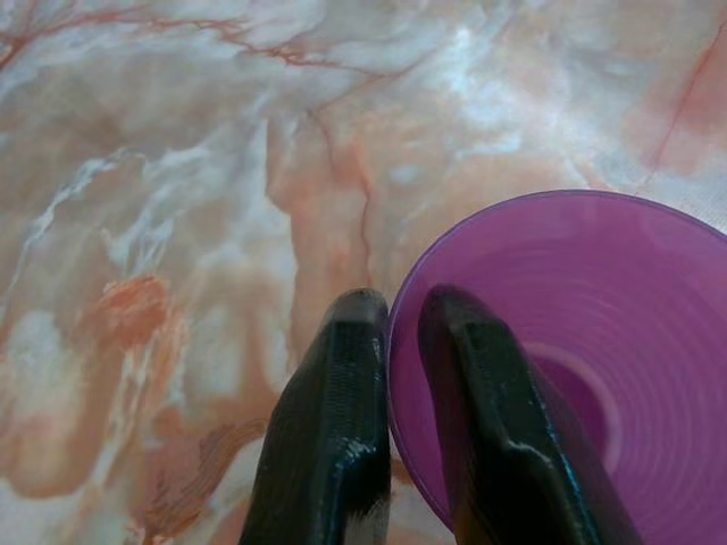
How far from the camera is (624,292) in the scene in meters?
0.13

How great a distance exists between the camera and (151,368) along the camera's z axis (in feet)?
0.65

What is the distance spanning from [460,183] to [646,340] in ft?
0.32

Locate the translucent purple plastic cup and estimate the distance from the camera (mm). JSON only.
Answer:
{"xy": [568, 365], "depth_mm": 142}

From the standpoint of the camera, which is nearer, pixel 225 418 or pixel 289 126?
pixel 225 418

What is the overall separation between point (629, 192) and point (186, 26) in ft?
0.96

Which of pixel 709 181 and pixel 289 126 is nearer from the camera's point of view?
pixel 709 181

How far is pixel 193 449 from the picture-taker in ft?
0.57

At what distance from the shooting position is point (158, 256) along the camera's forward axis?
0.23 metres

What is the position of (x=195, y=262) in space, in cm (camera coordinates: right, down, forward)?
(-8.0, -0.4, 21.7)

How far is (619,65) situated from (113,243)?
0.26 meters

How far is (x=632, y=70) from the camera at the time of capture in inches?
7.99

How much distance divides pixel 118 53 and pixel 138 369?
24.2 centimetres

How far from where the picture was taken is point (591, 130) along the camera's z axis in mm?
196

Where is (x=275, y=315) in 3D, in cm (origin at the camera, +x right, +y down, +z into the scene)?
(-3.8, 1.8, 19.2)

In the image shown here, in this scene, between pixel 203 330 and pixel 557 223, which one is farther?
pixel 203 330

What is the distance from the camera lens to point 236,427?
17.4cm

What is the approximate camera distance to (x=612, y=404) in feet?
0.44
